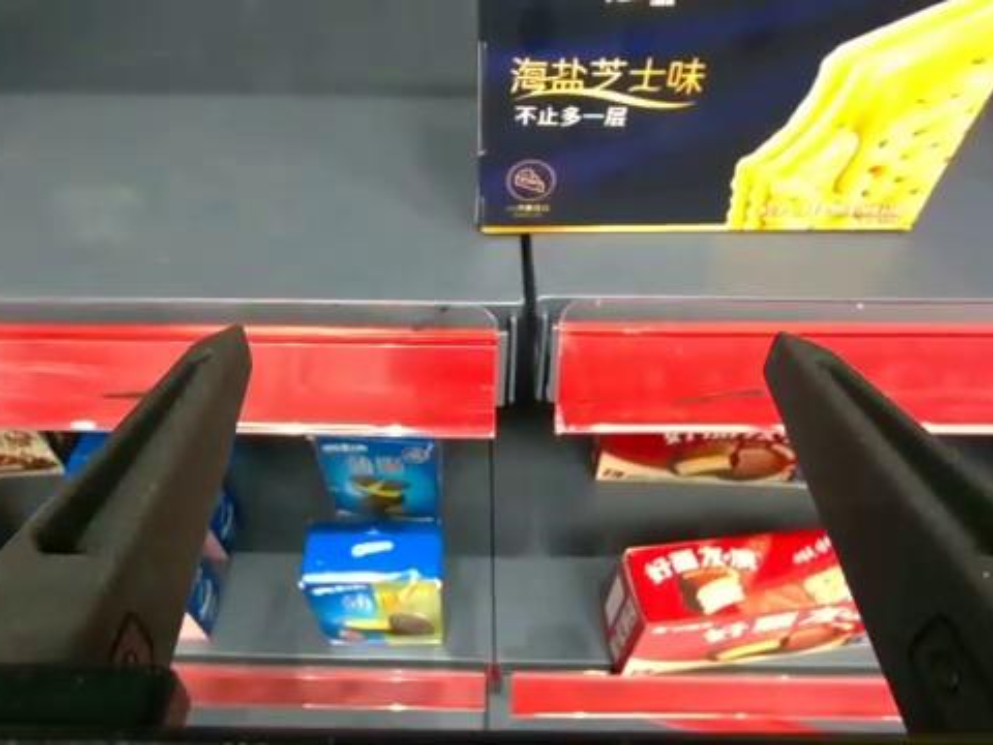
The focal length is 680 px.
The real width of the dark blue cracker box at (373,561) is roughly 4 inches.
